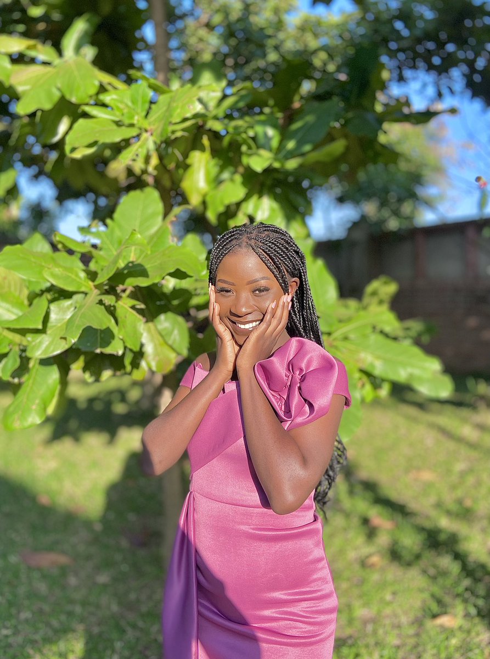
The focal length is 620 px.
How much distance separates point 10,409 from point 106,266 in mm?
522

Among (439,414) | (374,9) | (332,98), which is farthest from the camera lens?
(439,414)

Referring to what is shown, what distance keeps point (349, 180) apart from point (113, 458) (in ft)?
11.1

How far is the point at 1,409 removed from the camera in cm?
663

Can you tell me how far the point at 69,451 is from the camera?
5.54 meters

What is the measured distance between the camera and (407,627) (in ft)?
9.65

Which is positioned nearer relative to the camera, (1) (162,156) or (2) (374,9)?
(1) (162,156)

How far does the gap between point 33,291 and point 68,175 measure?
1355mm

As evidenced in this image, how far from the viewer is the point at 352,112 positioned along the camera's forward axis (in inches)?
98.2

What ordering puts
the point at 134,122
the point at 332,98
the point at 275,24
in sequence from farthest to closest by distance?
1. the point at 275,24
2. the point at 332,98
3. the point at 134,122

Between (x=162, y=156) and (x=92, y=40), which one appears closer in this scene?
(x=162, y=156)

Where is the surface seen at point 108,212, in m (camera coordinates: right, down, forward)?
(-0.73, -0.62, 3.28)

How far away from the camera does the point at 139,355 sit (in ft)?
6.90

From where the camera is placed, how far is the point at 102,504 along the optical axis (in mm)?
4535

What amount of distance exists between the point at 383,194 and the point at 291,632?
7750 millimetres

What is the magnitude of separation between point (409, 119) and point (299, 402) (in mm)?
1594

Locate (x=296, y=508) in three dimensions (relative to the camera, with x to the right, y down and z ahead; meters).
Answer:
(0.11, 0.39, 1.33)

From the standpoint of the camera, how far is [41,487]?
4.75 meters

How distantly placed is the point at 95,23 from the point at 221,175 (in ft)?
3.15

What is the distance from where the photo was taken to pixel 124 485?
4891 mm

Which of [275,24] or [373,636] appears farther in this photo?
[275,24]

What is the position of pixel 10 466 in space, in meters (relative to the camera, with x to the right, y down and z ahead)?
(-1.96, 1.14, 5.14)

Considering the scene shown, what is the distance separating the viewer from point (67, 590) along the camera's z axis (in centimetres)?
338
